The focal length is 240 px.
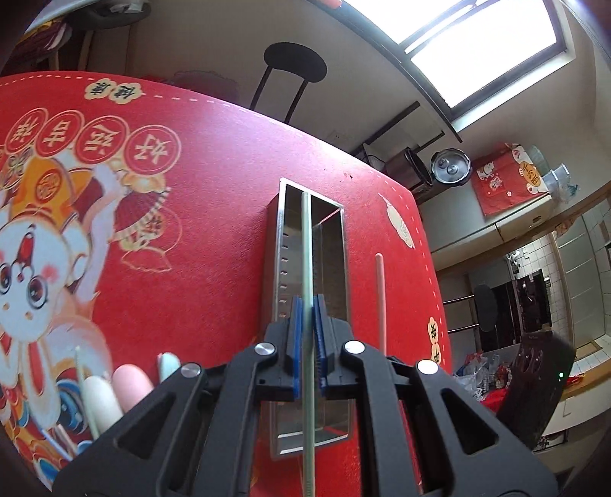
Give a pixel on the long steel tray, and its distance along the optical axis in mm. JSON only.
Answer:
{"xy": [278, 245], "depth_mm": 226}

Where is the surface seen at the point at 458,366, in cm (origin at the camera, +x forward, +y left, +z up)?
(205.6, -178.3, -141.4)

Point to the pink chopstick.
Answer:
(380, 298)

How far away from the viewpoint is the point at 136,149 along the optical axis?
0.202 meters

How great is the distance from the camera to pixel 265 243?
0.870 ft

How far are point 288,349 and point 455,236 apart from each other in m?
1.807

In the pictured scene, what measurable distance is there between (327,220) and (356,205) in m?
0.112

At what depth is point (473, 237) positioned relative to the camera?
4.506 ft

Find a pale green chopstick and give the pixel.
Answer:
(306, 245)

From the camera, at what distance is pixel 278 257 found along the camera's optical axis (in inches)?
8.67

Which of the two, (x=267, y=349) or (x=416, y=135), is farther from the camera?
(x=416, y=135)

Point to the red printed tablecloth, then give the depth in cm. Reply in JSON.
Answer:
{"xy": [214, 191], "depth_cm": 25.0}

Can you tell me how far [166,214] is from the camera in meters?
0.206

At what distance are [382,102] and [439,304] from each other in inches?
42.46

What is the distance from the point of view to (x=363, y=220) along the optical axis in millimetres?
405

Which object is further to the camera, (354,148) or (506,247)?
(506,247)

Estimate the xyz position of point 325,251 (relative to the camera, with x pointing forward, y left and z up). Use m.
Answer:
(0.306, -0.026, -0.007)

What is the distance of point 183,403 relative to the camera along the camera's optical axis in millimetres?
50

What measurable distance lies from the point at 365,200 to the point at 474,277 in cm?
338.5

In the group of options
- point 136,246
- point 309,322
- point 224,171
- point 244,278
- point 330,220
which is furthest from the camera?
point 330,220

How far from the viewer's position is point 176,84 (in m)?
0.714
